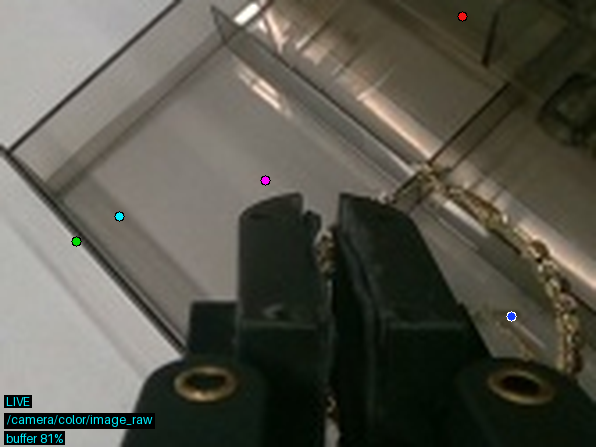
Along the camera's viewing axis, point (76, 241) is 0.202m out.
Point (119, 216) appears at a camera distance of 0.204m.
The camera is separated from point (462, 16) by 0.159m.
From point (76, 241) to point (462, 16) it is 0.112m.
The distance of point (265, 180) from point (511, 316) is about 0.069m.
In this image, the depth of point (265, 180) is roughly 0.203m.
